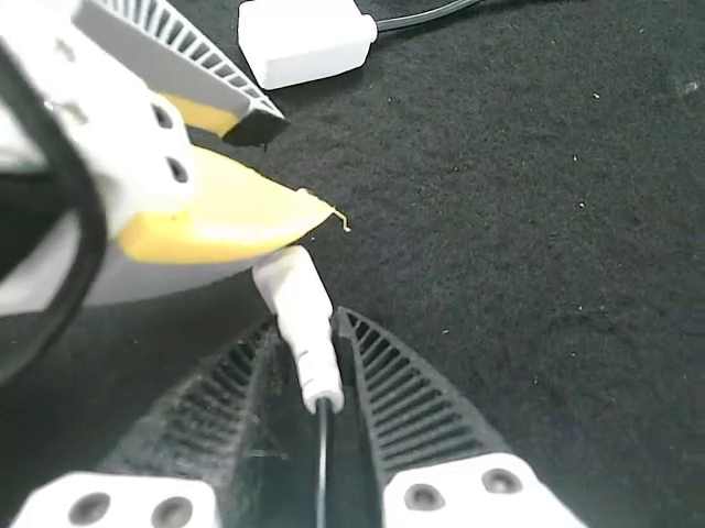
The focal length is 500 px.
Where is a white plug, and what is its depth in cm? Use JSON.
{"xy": [302, 41], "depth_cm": 19.6}
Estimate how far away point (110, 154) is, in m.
0.065
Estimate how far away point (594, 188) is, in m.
0.215
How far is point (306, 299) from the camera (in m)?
0.124
